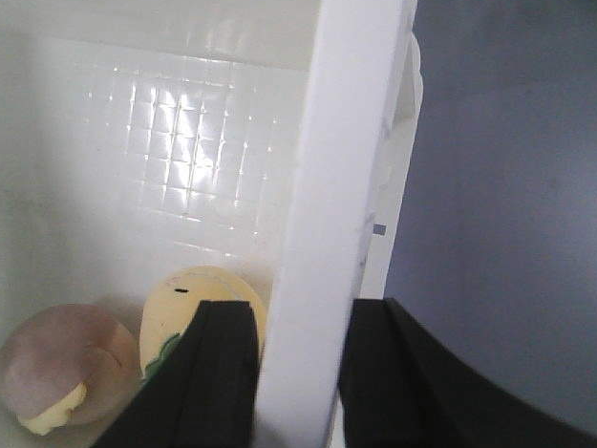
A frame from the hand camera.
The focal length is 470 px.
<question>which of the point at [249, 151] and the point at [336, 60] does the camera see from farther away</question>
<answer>The point at [249, 151].</answer>
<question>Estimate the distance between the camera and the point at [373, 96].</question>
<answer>0.08 m.</answer>
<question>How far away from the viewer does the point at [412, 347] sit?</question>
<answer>0.09 m.</answer>
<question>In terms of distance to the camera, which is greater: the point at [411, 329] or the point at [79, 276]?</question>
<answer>The point at [79, 276].</answer>
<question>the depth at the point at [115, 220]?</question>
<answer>0.36 m.</answer>
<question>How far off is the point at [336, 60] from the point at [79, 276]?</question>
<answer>0.33 m.</answer>
